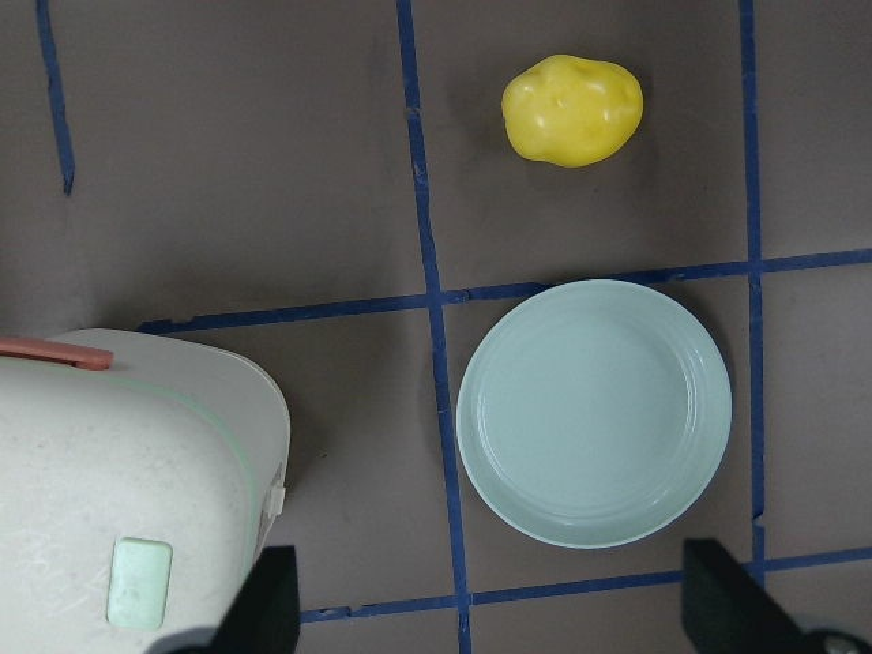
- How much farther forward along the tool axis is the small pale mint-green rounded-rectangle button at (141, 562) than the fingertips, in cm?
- 12.6 centimeters from the fingertips.
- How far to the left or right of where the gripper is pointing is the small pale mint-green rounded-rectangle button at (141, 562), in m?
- Looks like 0.150 meters to the left.
